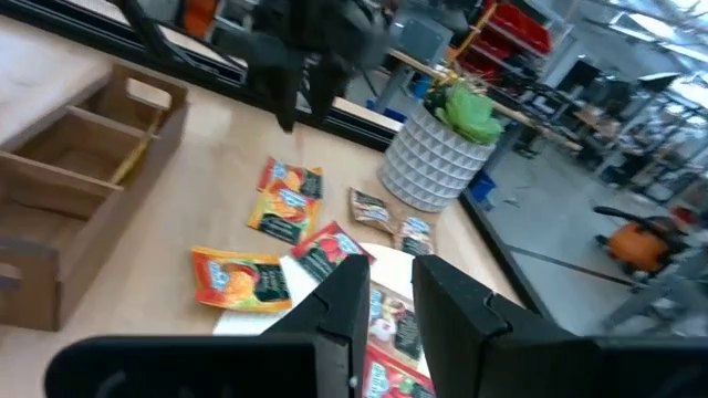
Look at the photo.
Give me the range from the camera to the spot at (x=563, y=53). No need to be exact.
4.7 m
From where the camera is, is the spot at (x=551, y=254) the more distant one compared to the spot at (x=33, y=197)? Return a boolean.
true
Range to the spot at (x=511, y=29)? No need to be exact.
3.4 m
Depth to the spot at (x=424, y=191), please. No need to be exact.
0.5 m
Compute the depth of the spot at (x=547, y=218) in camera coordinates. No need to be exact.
3.4 m
